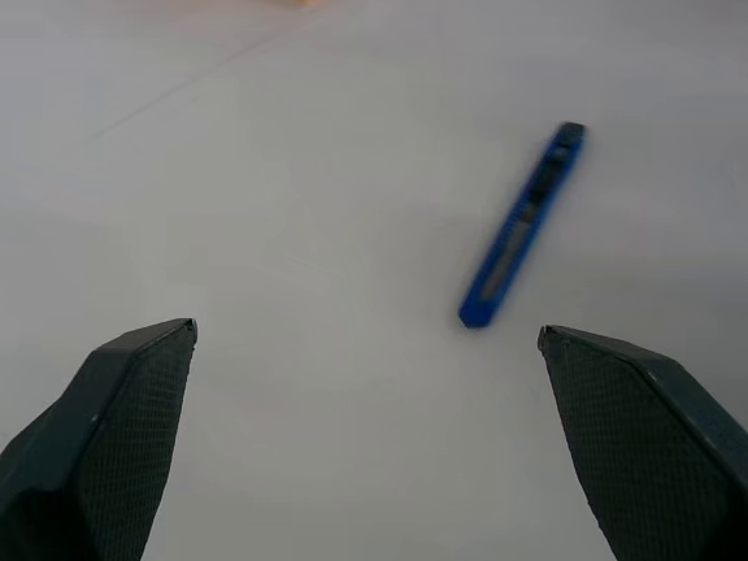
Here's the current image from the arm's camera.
How much distance separates the camera from the cutter @ (521,226)? No need to be exact. -> ~0.23m
narrower than 0.03m, the cutter @ (521,226)? Answer yes or no. -> yes
